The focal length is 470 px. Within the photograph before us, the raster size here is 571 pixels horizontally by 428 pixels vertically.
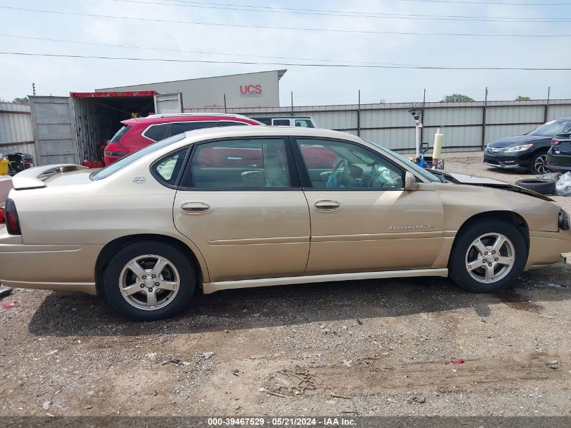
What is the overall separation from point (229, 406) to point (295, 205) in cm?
169

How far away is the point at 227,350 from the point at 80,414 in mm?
1069

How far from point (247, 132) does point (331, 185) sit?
875 mm

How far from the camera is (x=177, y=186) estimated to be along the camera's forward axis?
150 inches

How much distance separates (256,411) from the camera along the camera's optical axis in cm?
277

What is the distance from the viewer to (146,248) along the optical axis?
3.72 meters

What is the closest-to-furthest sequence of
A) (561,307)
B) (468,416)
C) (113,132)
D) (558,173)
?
1. (468,416)
2. (561,307)
3. (558,173)
4. (113,132)

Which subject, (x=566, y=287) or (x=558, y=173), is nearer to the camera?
(x=566, y=287)

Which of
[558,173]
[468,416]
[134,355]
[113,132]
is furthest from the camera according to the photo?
[113,132]

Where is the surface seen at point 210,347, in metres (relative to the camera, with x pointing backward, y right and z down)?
(-3.50, -0.57, 1.01)

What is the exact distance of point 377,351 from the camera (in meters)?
3.44

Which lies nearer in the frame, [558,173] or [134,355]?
[134,355]

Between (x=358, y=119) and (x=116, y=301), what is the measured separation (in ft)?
60.7

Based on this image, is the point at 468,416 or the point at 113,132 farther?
the point at 113,132

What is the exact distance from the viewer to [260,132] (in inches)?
162

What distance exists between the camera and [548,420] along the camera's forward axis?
267 cm

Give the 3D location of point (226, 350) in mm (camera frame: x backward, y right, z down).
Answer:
(-3467, -440, 1016)

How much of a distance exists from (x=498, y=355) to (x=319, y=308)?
1.47 meters

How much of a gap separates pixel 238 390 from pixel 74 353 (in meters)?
1.34

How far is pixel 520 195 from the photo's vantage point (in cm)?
446

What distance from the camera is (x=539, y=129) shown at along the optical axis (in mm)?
13607

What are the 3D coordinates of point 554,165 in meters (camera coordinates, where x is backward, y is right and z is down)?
(-10.36, 5.97, -1.08)

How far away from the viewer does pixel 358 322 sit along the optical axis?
3870mm
